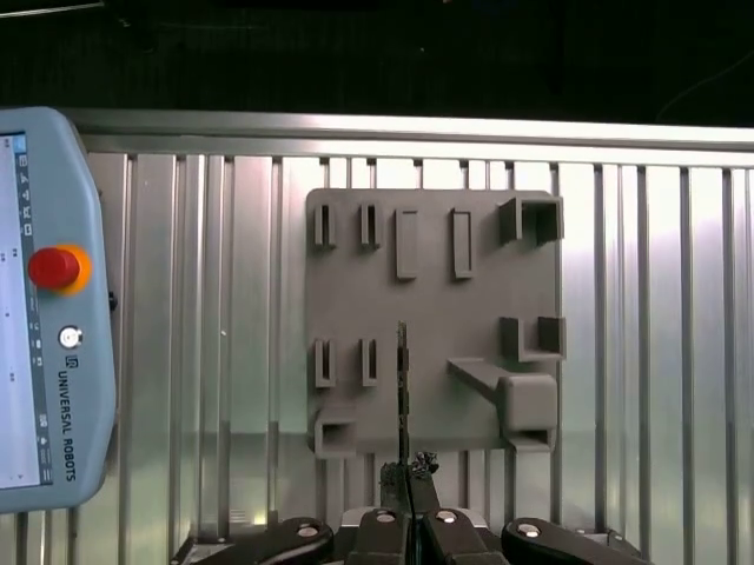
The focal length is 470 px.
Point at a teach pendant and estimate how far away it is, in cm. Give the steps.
Pixel: (47, 305)
Endpoints: (57, 112), (57, 507)
Apparent size = 507 − 112 = 395 px
Actual size ≈ 28.8 cm
Distance from the camera = focal length × actual size / apparent size = 470 × 28.8 / 395 = 34.3 cm
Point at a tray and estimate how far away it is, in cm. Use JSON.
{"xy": [471, 319], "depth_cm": 38.4}
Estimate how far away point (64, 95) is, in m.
1.13
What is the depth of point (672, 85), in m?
1.23
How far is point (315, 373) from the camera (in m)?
0.38
